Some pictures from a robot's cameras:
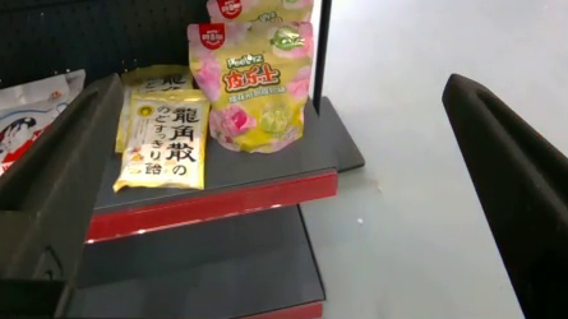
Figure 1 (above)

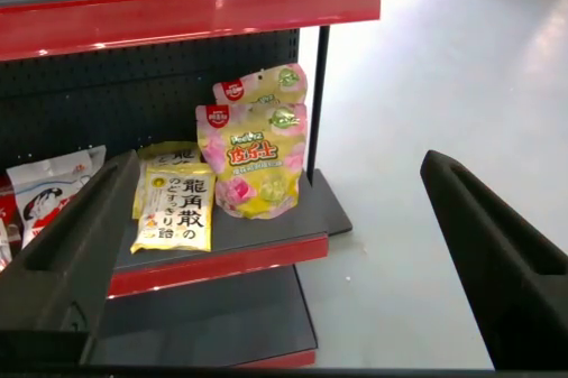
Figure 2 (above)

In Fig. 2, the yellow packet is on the left.
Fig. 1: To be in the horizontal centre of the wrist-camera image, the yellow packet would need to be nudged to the right.
